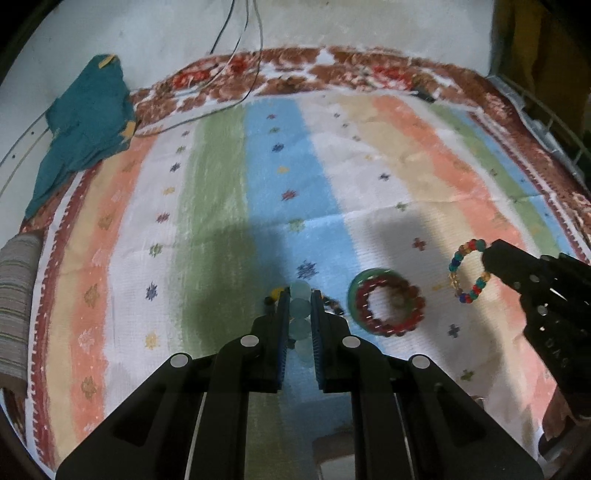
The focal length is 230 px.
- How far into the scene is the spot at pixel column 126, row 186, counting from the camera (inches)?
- 13.0 inches
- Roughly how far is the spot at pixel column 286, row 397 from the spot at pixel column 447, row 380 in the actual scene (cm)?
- 16.6 centimetres
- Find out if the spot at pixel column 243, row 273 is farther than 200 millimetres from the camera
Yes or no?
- yes
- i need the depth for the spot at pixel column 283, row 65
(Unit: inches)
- 22.5 inches
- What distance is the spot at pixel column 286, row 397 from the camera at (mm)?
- 172 millimetres
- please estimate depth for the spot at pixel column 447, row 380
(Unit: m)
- 0.051 metres
